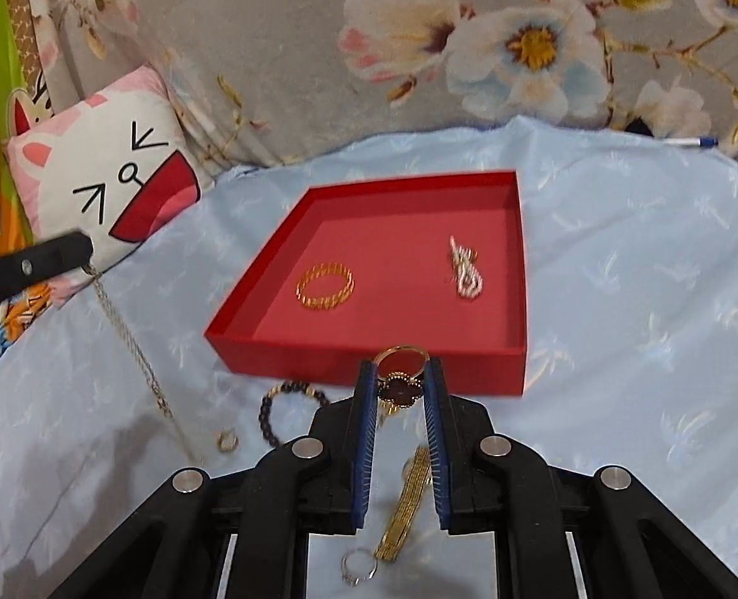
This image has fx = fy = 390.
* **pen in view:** yes
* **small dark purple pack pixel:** not found
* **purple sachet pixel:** not in the image
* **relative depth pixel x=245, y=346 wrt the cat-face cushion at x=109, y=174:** -0.24 m
